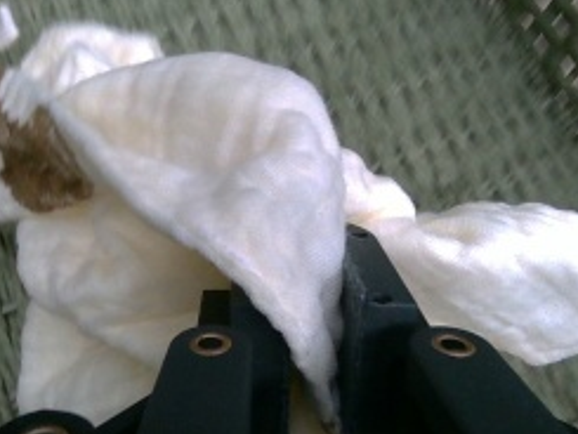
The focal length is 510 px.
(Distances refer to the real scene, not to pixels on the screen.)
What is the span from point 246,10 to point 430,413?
0.168 m

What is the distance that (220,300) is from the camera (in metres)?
0.090

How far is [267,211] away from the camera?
0.301ft

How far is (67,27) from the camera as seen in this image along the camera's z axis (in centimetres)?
17.2

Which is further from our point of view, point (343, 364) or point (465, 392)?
point (343, 364)

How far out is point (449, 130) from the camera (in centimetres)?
18.8

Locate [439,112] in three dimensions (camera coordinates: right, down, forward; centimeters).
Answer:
(5.4, -3.8, 19.0)

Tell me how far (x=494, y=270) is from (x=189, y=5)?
14.7 cm

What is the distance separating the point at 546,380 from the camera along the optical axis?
16.4 cm

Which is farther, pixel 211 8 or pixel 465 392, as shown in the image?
pixel 211 8

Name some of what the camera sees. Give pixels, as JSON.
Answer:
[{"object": "crumpled fabric", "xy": [227, 161]}]

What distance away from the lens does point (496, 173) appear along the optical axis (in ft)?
0.608

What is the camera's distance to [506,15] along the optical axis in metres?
0.203

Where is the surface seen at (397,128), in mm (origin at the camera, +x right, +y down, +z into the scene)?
(38, -31, 186)

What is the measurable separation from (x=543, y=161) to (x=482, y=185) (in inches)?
1.03

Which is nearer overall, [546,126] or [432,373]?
[432,373]

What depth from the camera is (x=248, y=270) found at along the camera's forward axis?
0.278 ft

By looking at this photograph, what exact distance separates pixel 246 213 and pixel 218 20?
12.5 centimetres
